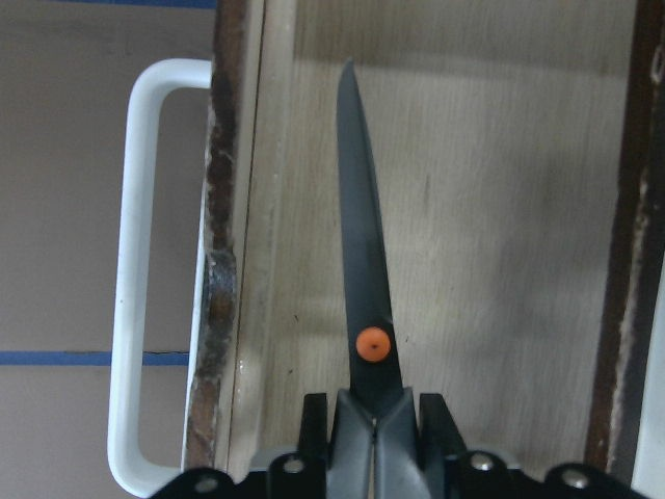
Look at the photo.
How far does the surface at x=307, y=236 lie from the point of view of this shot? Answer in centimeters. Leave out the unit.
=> 21.9
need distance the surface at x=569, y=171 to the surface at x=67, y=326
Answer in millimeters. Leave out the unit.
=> 329
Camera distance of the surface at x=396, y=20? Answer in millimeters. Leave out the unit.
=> 212
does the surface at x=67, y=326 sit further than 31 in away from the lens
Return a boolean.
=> False
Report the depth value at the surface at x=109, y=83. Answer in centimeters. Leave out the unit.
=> 32.1
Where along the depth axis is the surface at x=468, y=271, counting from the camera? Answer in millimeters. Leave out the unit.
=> 227
